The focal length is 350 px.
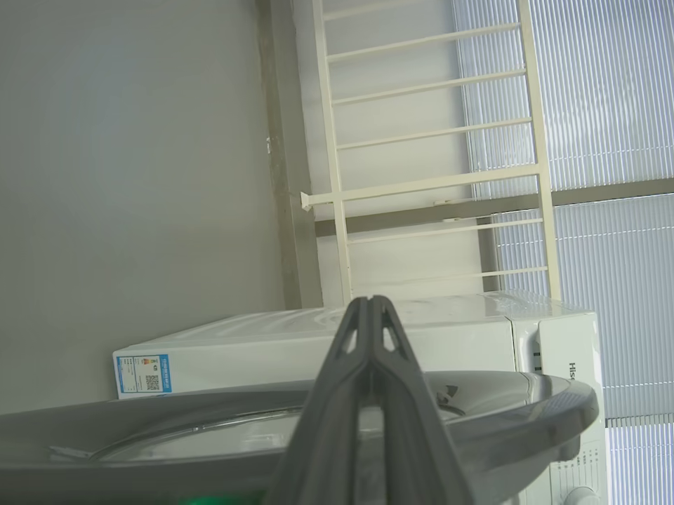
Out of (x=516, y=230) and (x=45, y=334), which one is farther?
(x=516, y=230)

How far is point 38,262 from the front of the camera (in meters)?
0.545

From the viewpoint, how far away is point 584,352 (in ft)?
1.413

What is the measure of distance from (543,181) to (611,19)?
0.660 m

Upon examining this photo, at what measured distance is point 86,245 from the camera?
0.619m

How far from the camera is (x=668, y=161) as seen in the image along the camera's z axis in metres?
0.994

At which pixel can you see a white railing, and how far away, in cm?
[423,139], 115.7 cm

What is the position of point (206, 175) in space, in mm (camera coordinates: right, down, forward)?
(-331, -196, 913)

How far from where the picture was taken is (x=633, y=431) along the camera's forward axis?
1076 millimetres

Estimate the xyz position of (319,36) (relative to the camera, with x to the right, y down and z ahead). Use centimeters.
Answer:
(-6.5, -77.8, 122.1)

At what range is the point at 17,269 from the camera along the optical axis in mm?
518

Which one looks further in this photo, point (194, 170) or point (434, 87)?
point (434, 87)

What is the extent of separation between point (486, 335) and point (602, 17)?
1.279 m

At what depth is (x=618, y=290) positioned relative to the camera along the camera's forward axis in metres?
1.059

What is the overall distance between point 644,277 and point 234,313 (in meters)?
1.312

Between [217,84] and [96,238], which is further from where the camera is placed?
[217,84]

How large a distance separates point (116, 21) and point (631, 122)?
145.4 cm

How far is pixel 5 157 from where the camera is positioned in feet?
1.680

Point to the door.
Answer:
(493,414)
